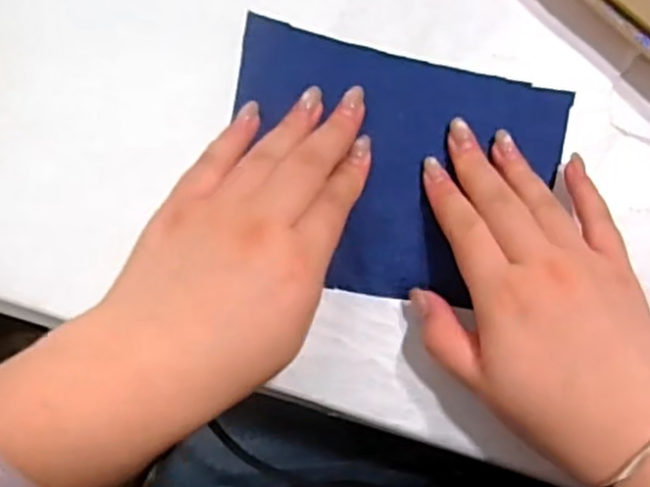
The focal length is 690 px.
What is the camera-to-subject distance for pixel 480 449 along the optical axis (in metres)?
0.355

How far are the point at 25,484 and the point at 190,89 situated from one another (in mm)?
208

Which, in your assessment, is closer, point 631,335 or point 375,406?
point 631,335

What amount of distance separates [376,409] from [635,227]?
0.175 meters

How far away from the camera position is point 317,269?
323 millimetres

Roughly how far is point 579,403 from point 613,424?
0.017 m

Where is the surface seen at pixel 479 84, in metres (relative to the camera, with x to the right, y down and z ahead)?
(0.086, -0.083, 0.379)

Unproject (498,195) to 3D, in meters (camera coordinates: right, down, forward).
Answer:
(0.088, -0.023, 0.340)

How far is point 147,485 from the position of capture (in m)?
0.553

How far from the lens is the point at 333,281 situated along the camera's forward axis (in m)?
0.372

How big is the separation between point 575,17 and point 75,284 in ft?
0.986

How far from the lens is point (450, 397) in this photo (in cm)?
36.4

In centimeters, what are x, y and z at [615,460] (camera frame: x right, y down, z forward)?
(12.7, 9.4, 27.5)

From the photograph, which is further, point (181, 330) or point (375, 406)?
point (375, 406)

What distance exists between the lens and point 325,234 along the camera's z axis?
332mm

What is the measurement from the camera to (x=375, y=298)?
368 mm

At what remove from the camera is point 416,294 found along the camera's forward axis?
0.355 metres

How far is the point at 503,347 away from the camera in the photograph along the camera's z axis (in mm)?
306

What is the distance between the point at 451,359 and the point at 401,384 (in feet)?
0.149

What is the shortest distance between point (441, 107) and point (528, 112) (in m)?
0.048
